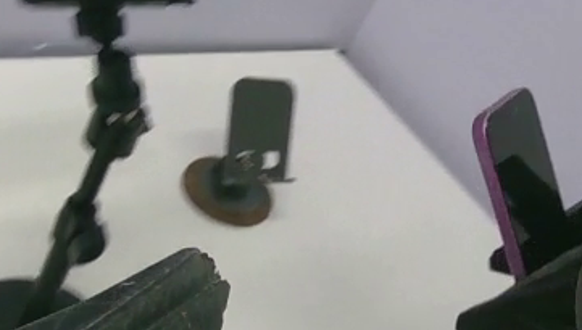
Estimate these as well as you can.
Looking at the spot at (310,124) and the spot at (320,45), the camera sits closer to the spot at (310,124).
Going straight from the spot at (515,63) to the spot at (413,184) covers 207 millimeters.
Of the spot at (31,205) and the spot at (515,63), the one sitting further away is the spot at (515,63).
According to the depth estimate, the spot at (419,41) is 983 millimeters from the camera.
